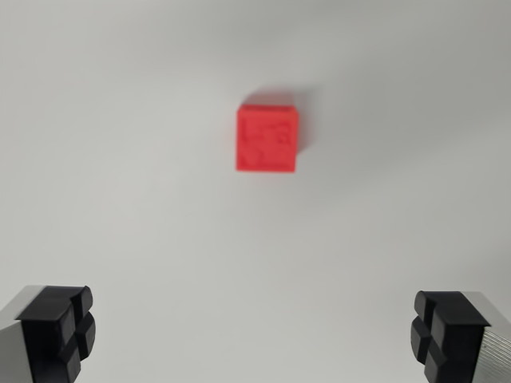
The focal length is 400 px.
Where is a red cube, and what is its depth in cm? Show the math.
Location: (267, 127)
Edges: (237, 137), (297, 139)
Span in pixels = √((297 - 237)² + (139 - 137)²) = 60 px
True span ≈ 5.3 cm
Depth = focal length × true span / span in pixels = 400 × 5.3 / 60 = 35.3 cm
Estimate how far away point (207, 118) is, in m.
0.402
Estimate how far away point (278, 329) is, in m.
0.472
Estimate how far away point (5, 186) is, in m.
0.426
